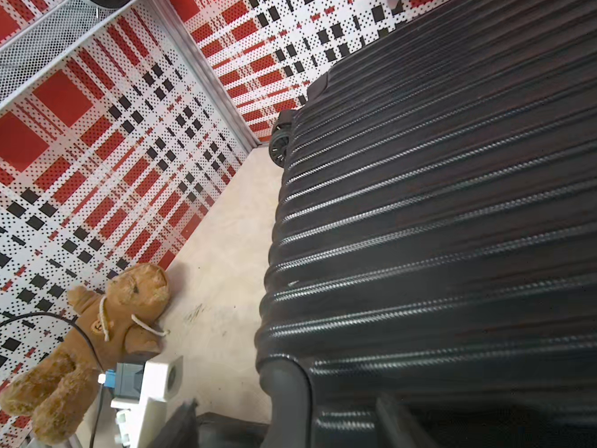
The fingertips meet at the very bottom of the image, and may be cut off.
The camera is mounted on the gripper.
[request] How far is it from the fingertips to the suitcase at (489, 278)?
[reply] 0.103 metres
